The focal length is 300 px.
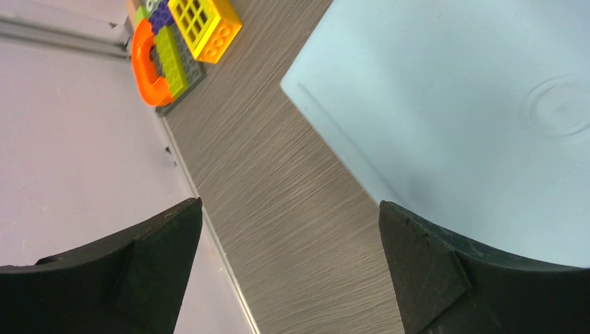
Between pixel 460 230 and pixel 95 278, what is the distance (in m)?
0.239

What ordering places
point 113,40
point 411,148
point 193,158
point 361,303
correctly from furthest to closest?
1. point 113,40
2. point 193,158
3. point 361,303
4. point 411,148

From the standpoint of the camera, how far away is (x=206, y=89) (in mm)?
403

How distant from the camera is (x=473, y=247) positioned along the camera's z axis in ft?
0.283

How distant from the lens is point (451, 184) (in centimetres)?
23.1

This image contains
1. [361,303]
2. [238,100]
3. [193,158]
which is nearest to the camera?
[361,303]

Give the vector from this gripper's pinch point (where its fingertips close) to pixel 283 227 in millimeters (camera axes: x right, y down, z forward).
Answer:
(-10, 49, 194)

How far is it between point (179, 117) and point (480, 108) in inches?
15.26

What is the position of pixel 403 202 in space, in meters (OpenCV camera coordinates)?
(0.093, 0.028, 0.256)

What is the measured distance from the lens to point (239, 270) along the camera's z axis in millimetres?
399

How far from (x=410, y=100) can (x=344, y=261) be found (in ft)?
0.535

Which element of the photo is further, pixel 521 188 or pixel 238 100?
pixel 238 100

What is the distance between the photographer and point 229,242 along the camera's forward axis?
0.406m

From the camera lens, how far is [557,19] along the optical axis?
0.602ft

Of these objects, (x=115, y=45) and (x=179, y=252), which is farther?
(x=115, y=45)

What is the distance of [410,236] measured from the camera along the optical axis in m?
0.110

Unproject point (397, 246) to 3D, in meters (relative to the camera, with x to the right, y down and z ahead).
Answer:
(0.042, 0.032, 0.123)

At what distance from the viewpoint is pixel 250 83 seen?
0.352 meters

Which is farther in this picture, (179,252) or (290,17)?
(290,17)

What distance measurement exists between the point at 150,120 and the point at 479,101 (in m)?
0.531

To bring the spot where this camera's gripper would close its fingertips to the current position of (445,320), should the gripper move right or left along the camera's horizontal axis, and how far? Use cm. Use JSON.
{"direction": "right", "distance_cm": 4.5}

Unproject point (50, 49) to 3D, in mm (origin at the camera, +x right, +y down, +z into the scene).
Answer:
(-407, -200, 496)

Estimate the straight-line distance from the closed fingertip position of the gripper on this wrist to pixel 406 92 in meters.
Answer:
0.155

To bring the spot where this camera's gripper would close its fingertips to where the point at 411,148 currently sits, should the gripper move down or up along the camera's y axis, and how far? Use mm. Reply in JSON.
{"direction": "up", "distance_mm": 35}

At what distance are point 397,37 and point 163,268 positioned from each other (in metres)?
0.237

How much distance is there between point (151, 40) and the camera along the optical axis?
0.440 meters

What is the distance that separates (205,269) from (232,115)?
253 millimetres
